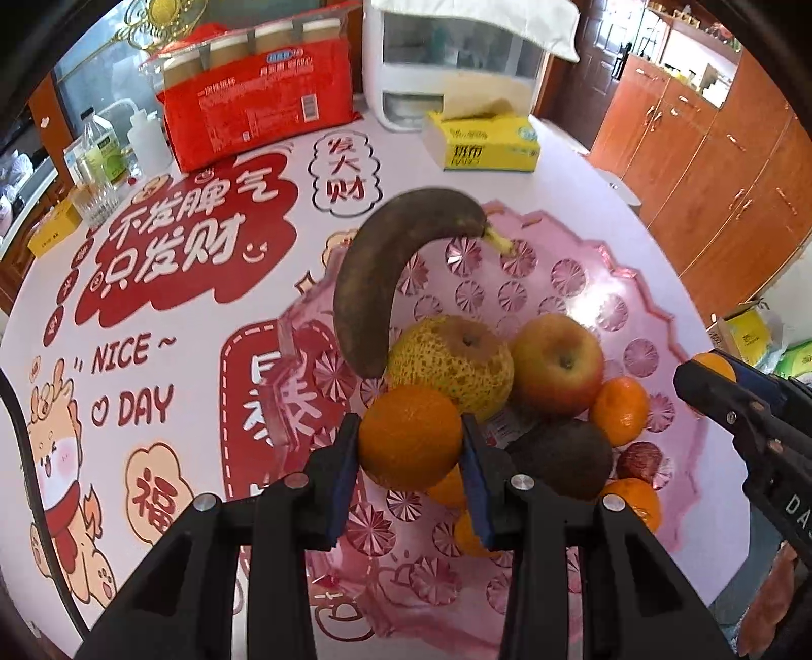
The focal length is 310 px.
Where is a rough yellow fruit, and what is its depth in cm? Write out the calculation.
Location: (455, 356)
Edges: (398, 340), (511, 385)
Size in the image = √((511 - 398)² + (385 - 340)²) = 122 px
Actual size ≈ 6.4 cm
Distance = focal length × actual size / size in the image = 310 × 6.4 / 122 = 16.3 cm
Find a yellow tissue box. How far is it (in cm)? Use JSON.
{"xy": [503, 140], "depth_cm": 30.6}
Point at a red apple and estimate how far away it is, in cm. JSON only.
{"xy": [556, 356], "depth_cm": 16.7}
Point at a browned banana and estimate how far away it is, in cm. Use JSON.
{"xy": [412, 219], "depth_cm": 16.0}
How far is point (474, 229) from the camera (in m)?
0.19
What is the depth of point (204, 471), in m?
0.17
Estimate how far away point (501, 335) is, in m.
0.22
